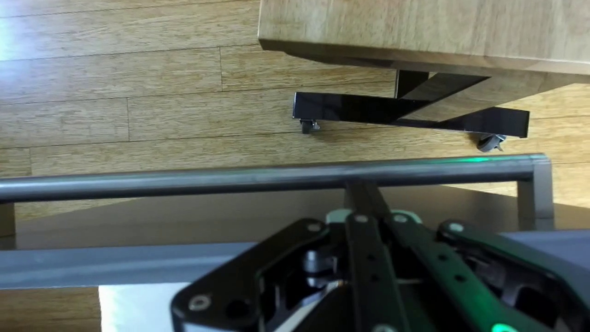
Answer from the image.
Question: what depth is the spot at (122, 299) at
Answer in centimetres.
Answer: Approximately 34.6 centimetres.

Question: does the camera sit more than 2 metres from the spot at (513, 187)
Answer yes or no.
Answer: No.

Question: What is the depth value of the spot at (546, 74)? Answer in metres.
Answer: Approximately 0.306 metres.

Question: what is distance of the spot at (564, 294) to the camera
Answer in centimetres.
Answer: Approximately 9.3 centimetres.

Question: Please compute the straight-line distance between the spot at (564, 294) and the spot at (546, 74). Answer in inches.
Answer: Approximately 11.3 inches.

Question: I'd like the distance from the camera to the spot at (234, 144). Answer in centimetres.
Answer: Approximately 103.8 centimetres.

